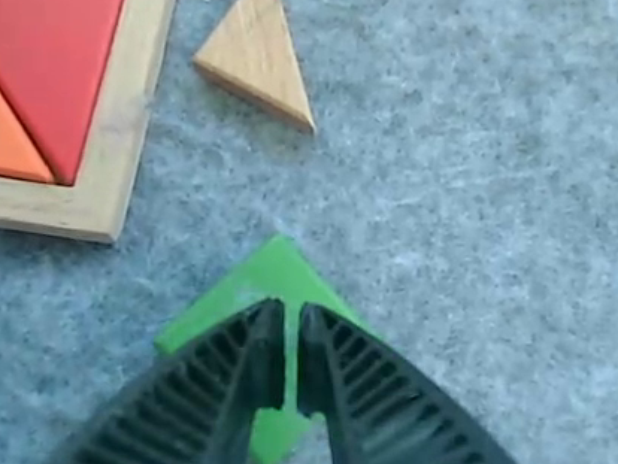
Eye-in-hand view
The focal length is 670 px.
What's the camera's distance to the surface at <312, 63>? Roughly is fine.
~17 cm.
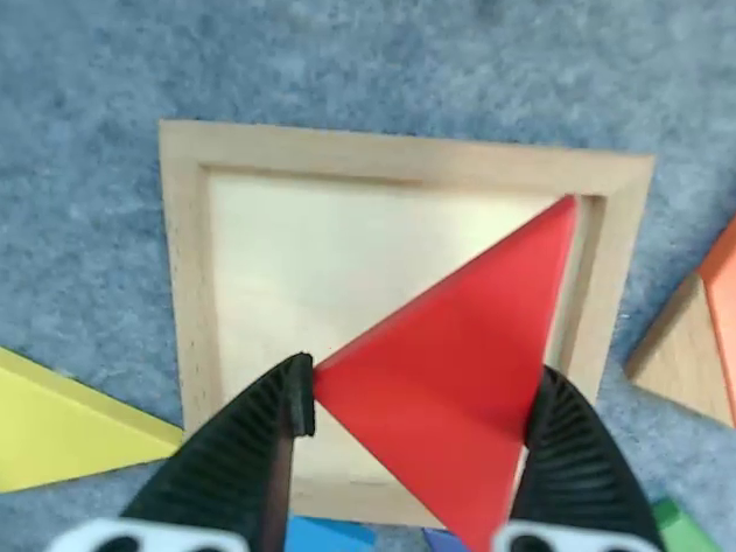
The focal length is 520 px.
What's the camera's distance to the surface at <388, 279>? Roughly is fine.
~15 cm.
